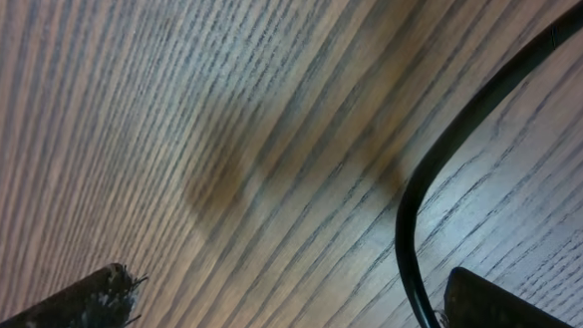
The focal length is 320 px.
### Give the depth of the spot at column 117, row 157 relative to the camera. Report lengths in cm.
about 12.4 centimeters

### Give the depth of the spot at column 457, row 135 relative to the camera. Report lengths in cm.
about 10.8 centimeters

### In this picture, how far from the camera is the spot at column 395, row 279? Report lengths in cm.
about 13.1 centimeters

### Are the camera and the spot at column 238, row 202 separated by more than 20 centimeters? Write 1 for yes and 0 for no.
0

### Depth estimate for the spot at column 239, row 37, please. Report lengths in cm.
about 10.4 centimeters

